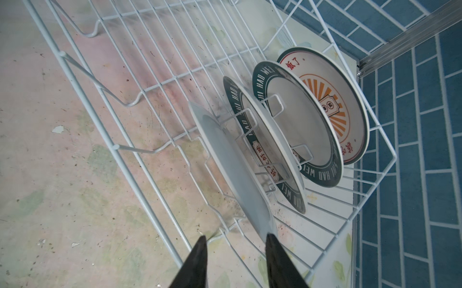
Toward the dish rack at pixel (230, 35): must the white-backed plate at pixel (329, 83) shift left or right in the frame? -> Left.
In the frame, which way do you look from the dish rack at pixel (230, 35) to find the white-backed plate at pixel (329, 83): down or up? -> Down.
The white-backed plate at pixel (329, 83) is staying where it is; to get the dish rack at pixel (230, 35) there, must it go farther from the camera or closer to it? -> Closer.
